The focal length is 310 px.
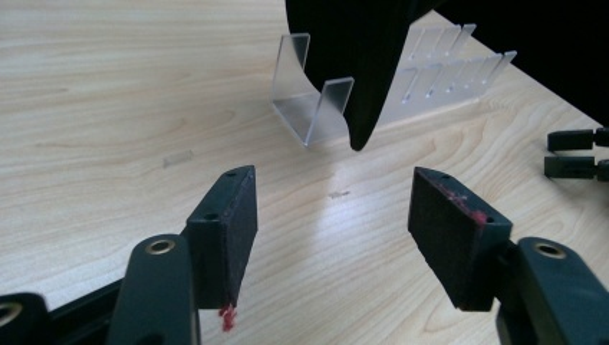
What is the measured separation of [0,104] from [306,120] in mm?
233

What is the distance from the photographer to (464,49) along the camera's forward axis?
51.9cm

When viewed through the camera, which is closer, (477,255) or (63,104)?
(477,255)

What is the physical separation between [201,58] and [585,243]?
411mm

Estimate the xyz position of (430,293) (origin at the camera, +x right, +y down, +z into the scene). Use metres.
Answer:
(0.086, 0.083, 0.213)

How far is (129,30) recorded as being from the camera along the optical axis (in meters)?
0.321

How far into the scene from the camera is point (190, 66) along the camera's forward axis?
30.8 centimetres

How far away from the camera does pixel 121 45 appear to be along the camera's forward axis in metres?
0.303

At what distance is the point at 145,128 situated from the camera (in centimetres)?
24.3

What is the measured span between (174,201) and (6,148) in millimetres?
114

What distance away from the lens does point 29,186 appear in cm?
19.2

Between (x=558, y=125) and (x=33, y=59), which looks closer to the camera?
(x=33, y=59)

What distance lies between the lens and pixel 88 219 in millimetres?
188

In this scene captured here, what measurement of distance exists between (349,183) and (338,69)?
93mm

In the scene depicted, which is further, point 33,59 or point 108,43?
point 108,43

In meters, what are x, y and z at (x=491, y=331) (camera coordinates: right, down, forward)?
(0.125, 0.106, 0.206)

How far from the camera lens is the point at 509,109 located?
41.9 centimetres
